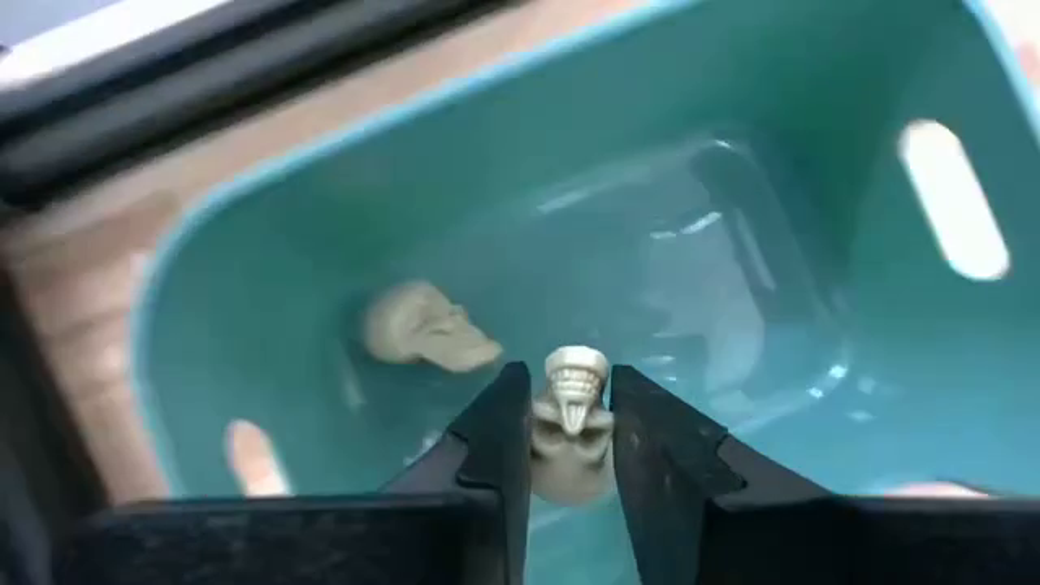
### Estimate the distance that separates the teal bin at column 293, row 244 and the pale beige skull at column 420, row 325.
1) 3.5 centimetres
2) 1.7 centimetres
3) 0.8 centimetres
1

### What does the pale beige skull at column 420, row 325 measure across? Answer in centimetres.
1.8 centimetres

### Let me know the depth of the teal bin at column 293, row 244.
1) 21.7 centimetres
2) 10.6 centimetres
2

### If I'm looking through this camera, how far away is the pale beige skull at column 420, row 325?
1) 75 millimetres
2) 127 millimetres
2

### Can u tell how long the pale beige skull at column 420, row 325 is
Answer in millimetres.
29 millimetres

